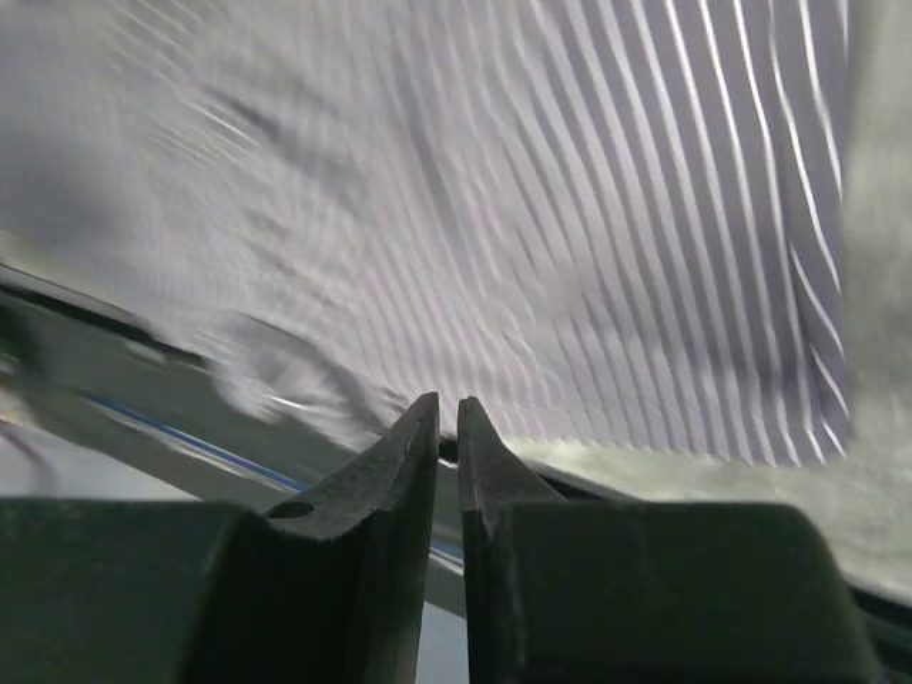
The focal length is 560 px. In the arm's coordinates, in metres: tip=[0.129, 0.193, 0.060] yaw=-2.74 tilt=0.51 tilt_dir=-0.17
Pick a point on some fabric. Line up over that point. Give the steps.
Fabric: at (556, 210)
Spot straight below the gripper: (518, 314)
Error right in the image ≈ 0.010 m
Error up in the image ≈ 0.038 m
Image right, in the arm's axes = (cos(yaw), sin(yaw)) = (cos(-2.74), sin(-2.74)) = (-0.920, -0.391)
Image up, in the arm's axes = (-sin(yaw), cos(yaw)) = (0.391, -0.920)
Move = error right * image right + error up * image up = 0.010 * (-0.920, -0.391) + 0.038 * (0.391, -0.920) = (0.006, -0.039) m
Target = tip + move = (0.129, 0.193) + (0.006, -0.039) = (0.135, 0.154) m
Distance to move = sqrt(0.006^2 + (-0.039)^2) = 0.039 m
Lined up before moving (within 0.02 m)? 0.039 >= 0.02, so no
